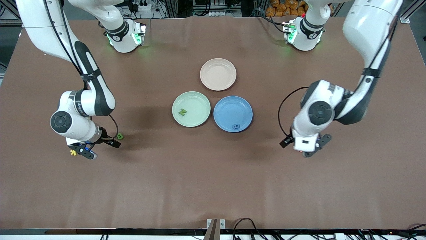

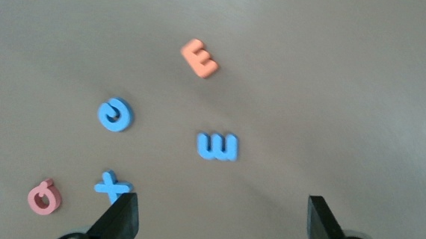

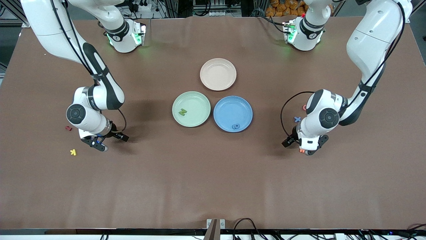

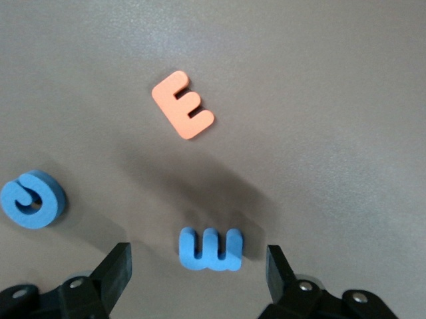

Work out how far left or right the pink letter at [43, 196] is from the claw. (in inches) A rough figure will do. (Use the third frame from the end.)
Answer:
8 inches to the left
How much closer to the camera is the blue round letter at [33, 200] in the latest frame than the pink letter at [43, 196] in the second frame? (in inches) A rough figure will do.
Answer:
7 inches
